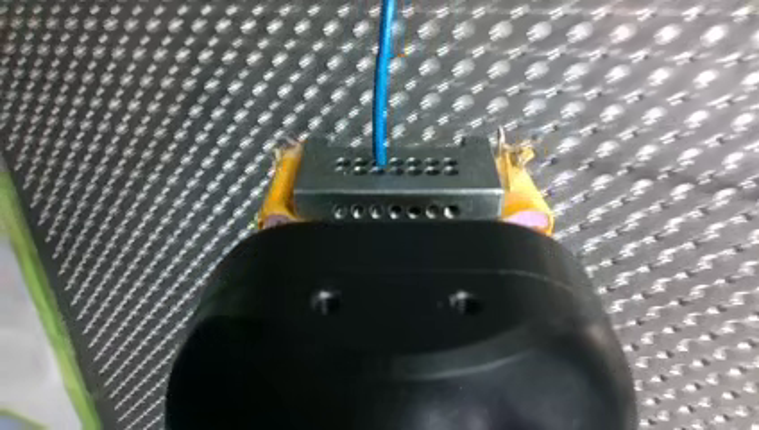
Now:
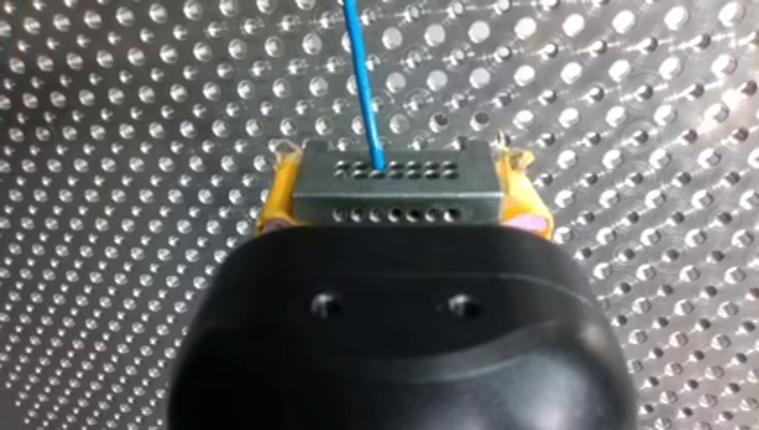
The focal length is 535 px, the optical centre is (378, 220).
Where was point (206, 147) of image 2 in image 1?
[230, 221]
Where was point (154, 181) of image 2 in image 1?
[196, 235]
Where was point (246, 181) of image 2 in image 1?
hidden
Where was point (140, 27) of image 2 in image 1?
[191, 143]
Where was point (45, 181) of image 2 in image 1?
[126, 221]
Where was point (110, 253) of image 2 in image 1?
[164, 274]
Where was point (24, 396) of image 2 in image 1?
[101, 355]
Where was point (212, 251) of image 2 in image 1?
hidden
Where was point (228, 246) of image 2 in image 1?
hidden
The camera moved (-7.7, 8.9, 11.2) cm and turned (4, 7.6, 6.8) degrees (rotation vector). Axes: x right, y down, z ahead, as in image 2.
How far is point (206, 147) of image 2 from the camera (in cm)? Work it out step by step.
Match in image 1: (230, 221)
Lens distortion: small
Without the rotation = (230, 221) rotated by (-4, -7.6, -6.8) degrees = (153, 282)
Disparity in y = 282 - 147 = 135 px
Pixels from centre = 282 - 220 = 62 px
Depth = (focal length · move down - pixels from centre · move ahead) / disparity = (535 · 8.9 - 62 · 11.2) / 135 = (4761.5 - 694.4) / 135 = 4067.1 / 135 = 30.1 cm
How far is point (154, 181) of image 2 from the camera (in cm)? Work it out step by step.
Match in image 1: (196, 235)
Lens distortion: small
Without the rotation = (196, 235) rotated by (-4, -7.6, -6.8) degrees = (117, 302)
Disparity in y = 302 - 181 = 121 px
Pixels from centre = 302 - 220 = 82 px
Depth = (focal length · move down - pixels from centre · move ahead) / disparity = (535 · 8.9 - 82 · 11.2) / 121 = (4761.5 - 918.4) / 121 = 3843.1 / 121 = 31.8 cm
